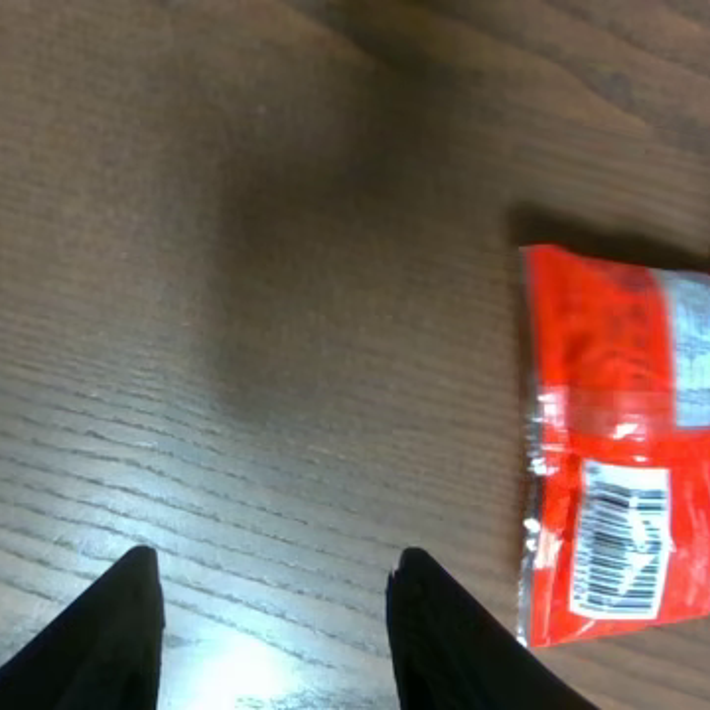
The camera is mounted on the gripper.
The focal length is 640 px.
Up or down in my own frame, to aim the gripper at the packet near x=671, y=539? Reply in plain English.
For pointing at the packet near x=671, y=539, the required vertical shift in the end effector's frame is down.
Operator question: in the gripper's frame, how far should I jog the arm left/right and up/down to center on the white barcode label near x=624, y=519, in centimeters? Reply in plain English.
The in-plane displacement from the gripper axis to the white barcode label near x=624, y=519 amounts to 9.5 cm right and 4.2 cm down.
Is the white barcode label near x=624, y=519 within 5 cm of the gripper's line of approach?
no
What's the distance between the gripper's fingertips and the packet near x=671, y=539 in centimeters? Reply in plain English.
Distance from the claw tips to the packet near x=671, y=539 is estimated at 13.1 cm.
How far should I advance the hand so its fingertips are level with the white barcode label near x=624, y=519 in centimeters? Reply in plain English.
Measured along the approach axis, the fingertips are short of the white barcode label near x=624, y=519 by 6.3 cm.
